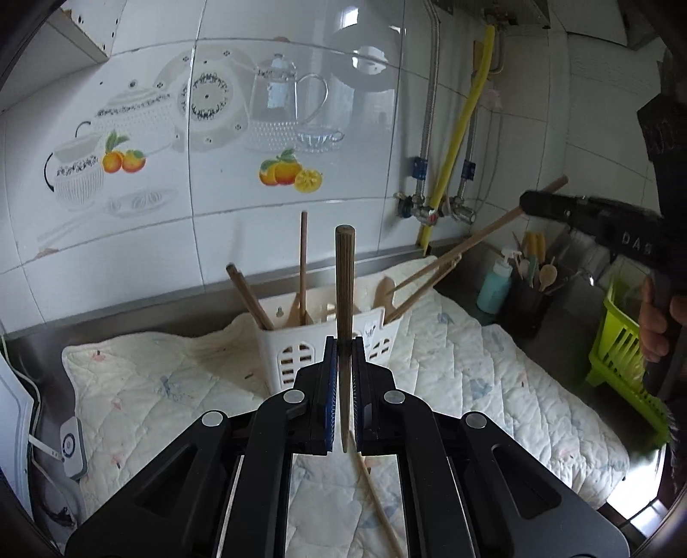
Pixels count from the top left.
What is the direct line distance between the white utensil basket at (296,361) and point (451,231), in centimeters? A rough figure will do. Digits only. 51
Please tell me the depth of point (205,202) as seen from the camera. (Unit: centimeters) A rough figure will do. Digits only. 31
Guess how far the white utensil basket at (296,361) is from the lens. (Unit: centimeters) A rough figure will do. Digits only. 29
